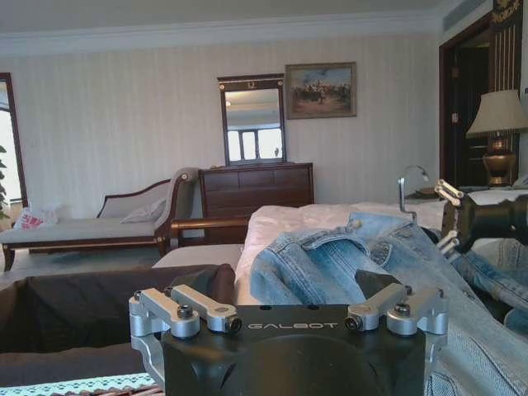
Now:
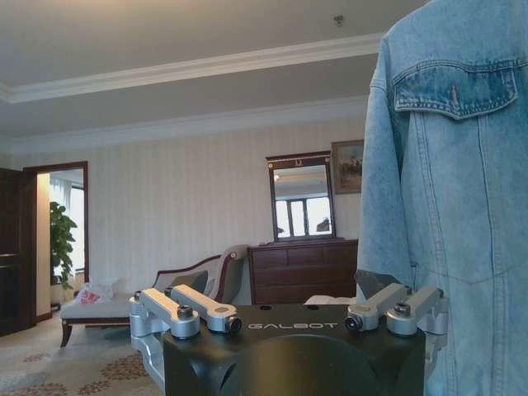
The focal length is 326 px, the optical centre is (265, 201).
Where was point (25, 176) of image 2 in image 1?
out of view
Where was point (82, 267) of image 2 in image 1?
[18, 196]
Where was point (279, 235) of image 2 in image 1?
[230, 159]
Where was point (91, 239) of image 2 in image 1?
[26, 161]
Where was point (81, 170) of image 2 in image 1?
[3, 84]
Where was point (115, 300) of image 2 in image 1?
[61, 225]
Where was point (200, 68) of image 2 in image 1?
out of view
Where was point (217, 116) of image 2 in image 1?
[162, 28]
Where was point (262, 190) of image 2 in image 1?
[213, 113]
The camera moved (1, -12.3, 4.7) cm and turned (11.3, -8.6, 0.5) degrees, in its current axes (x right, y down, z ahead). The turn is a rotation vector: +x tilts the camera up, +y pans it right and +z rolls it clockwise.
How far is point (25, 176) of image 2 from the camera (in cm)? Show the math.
Same point in image 1: out of view, so can't triangulate
Estimated depth ≈ 406.4 cm
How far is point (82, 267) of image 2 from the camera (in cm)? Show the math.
Same point in image 1: (18, 196)
Lens distortion: small
Without the rotation = (18, 196) rotated by (-11.3, 8.6, -0.5) degrees = (85, 260)
Disparity in y = 260 − 267 = -7 px, too small to triangulate
Estimated depth ≈ 431.7 cm
